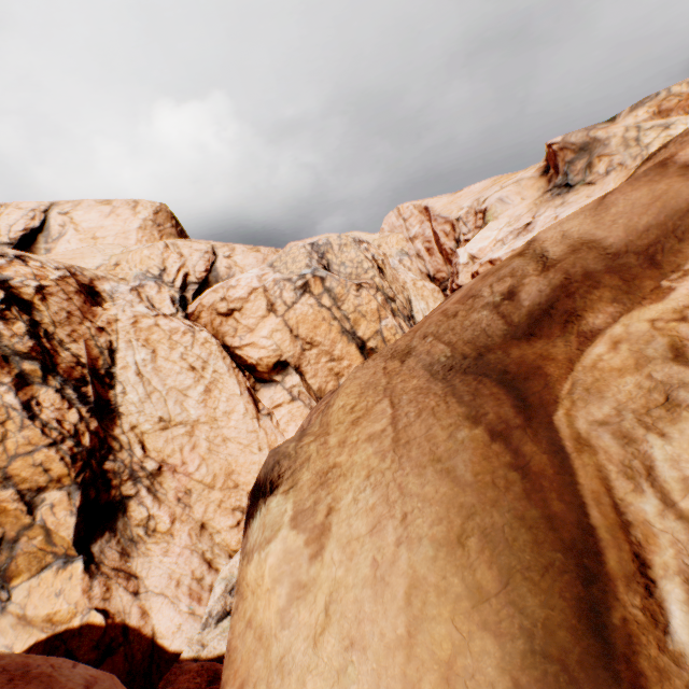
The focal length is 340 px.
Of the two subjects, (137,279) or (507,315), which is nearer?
(507,315)

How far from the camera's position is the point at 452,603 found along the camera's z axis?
2021 mm

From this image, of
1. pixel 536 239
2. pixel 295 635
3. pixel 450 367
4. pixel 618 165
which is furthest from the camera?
pixel 618 165

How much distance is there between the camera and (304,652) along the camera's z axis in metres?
2.17

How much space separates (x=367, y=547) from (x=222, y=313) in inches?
1185

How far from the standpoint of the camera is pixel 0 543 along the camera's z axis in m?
15.8

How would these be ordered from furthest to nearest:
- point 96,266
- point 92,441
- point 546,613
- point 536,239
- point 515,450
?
point 96,266, point 92,441, point 536,239, point 515,450, point 546,613

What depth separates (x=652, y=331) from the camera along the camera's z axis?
3268 mm

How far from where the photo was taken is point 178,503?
20688mm

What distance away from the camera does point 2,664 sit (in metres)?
5.36

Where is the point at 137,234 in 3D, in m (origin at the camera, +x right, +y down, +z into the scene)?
(-32.32, -17.21, 53.72)

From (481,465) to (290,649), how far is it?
1.82 metres

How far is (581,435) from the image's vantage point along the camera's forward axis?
2717 millimetres

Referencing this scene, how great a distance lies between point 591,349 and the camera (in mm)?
3523

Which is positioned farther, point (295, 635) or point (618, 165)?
point (618, 165)

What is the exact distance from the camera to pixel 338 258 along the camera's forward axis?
116 feet

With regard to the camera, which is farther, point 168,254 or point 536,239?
point 168,254

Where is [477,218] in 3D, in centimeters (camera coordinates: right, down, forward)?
(1452, -1382, 3762)

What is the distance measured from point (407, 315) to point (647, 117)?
25.3m

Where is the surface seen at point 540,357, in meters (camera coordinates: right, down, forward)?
(2.09, 0.14, 3.66)

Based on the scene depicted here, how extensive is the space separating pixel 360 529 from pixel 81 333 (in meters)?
25.0

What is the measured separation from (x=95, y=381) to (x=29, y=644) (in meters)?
12.4

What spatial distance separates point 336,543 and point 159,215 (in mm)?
66050
